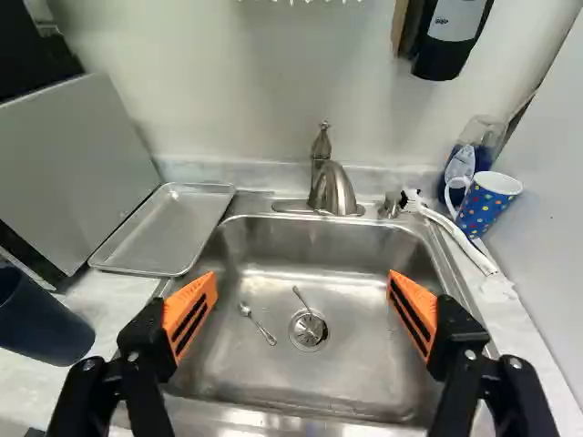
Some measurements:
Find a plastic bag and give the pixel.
This image doesn't seem to have a plastic bag in it.
Point to the wall dispenser, then give the depth in cm.
446,41, 33 cm
Where in the image do you see the dotted cup, and how far from the camera (in cm)?
483,211, 44 cm
How far away does the sink at pixel 364,370 sit from the point where this was shot? No need to be exact.
48 cm
At which pixel can you see a black dispenser, and how far away, in cm?
441,62, 35 cm
